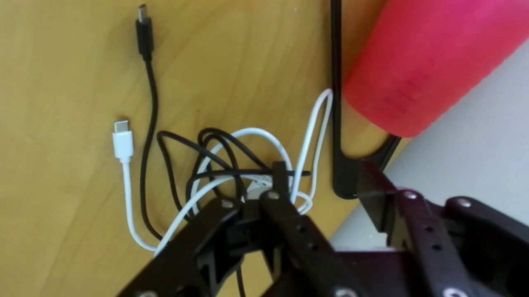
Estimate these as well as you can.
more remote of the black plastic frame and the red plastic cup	The black plastic frame
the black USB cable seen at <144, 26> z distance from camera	15.2 cm
